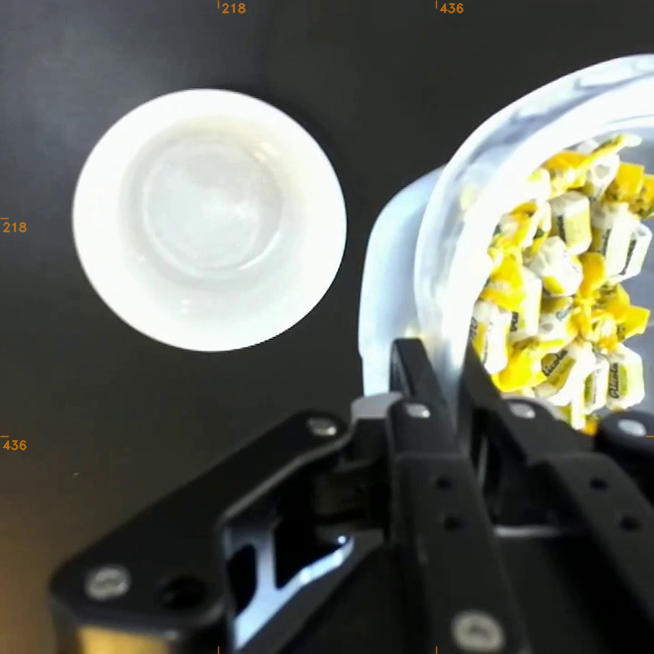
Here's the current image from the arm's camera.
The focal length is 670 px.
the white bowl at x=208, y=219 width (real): 163 mm
